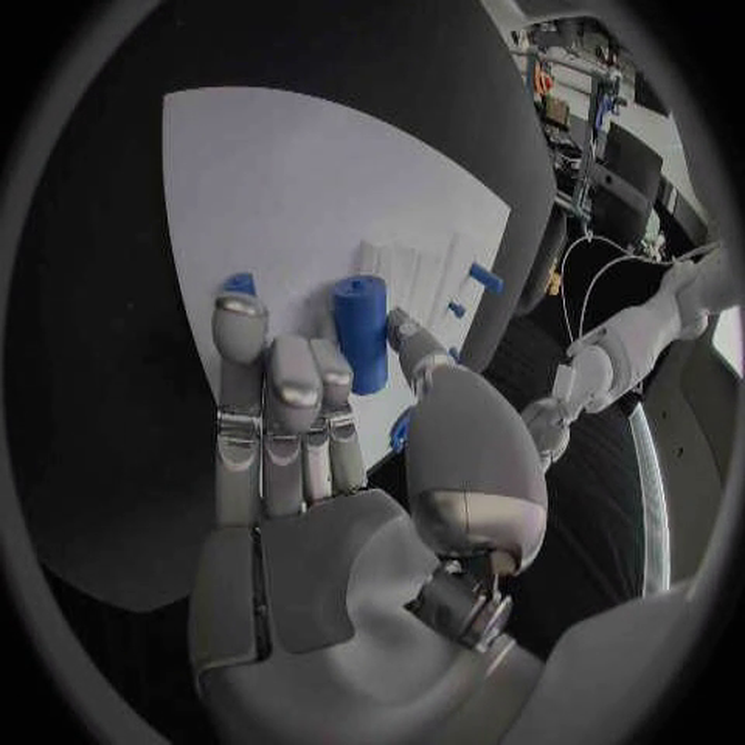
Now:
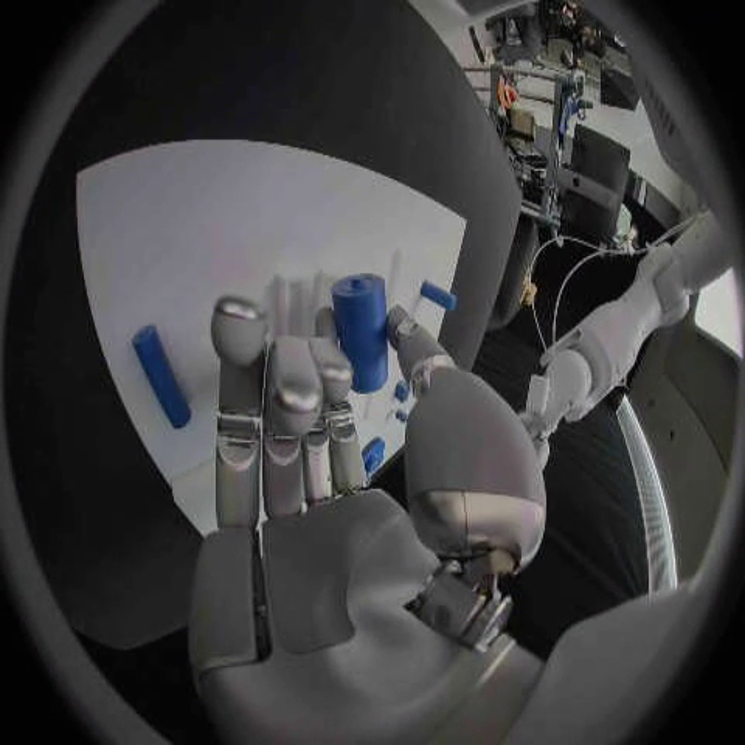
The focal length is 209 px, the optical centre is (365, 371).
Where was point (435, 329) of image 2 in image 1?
[473, 310]
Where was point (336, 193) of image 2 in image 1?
[412, 170]
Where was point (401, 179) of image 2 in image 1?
[461, 164]
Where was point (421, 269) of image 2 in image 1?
[470, 251]
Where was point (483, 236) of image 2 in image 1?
[521, 224]
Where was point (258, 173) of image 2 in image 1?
[349, 138]
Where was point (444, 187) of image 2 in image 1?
[494, 174]
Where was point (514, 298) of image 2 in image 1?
[539, 287]
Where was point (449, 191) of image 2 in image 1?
[498, 179]
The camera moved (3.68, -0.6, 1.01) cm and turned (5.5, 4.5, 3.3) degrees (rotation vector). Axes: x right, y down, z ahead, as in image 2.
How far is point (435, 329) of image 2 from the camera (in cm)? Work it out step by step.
Match in image 1: (473, 310)
Lens distortion: too large to triangulate
Depth by eye ≈ 32.1 cm
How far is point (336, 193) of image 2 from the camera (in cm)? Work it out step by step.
Match in image 1: (412, 170)
Lens distortion: too large to triangulate
Depth by eye ≈ 12.2 cm
